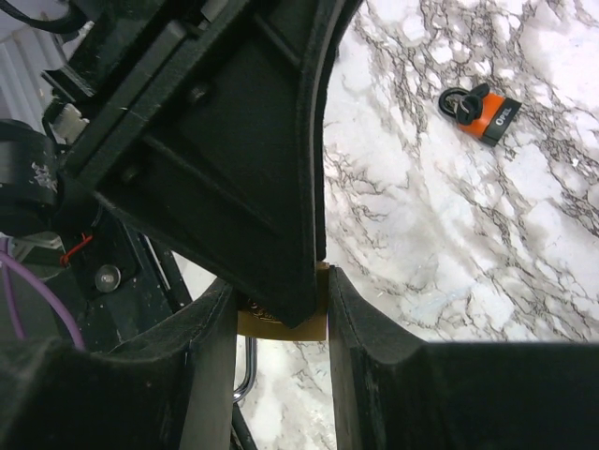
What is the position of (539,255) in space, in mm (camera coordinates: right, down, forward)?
(220, 26, 338)

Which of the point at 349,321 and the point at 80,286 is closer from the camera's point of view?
the point at 349,321

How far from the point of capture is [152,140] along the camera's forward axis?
9.2 cm

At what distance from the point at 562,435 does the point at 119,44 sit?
108mm

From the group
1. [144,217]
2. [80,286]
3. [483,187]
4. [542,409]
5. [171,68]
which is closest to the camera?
[542,409]

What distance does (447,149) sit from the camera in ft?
1.216

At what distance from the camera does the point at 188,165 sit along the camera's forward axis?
3.85 inches

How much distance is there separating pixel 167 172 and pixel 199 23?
0.132 feet

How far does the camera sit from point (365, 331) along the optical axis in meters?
0.083

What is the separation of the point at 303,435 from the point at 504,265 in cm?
24.6

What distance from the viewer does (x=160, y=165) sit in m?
0.104

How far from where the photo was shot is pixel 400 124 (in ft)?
1.259

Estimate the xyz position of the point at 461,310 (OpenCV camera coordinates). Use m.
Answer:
(0.148, 0.078, 0.339)

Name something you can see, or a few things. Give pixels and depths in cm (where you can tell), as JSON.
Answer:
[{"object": "black ringed key", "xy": [461, 101], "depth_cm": 34.6}, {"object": "orange padlock", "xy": [491, 117], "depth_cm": 34.6}, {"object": "brass padlock", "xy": [281, 326]}]

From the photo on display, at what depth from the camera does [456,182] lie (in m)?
0.363

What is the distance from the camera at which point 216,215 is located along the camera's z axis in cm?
11.0

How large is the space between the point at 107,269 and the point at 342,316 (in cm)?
37.7

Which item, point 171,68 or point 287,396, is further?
point 287,396
